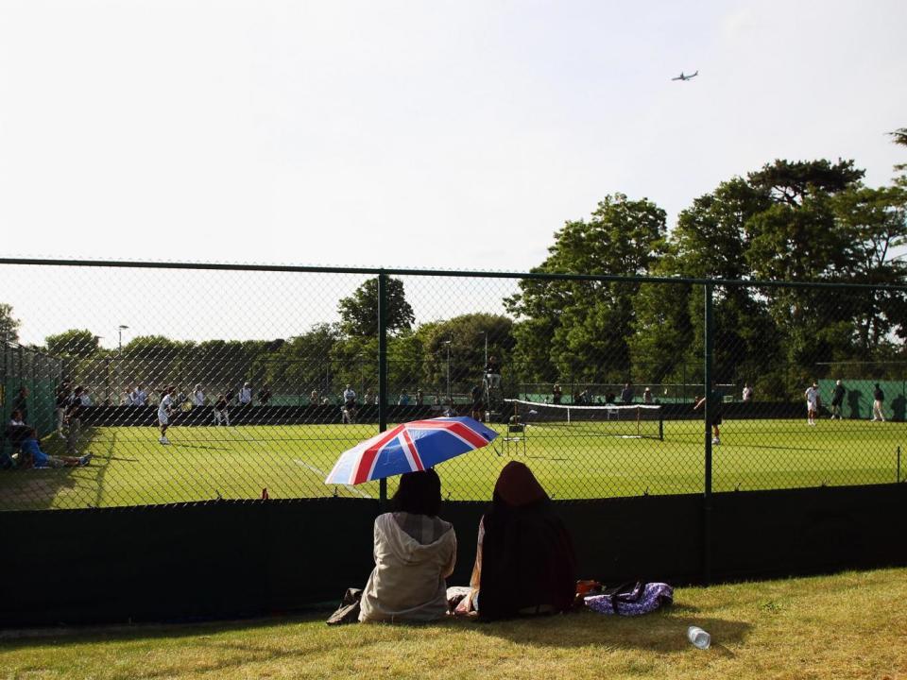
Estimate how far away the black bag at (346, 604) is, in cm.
626.2
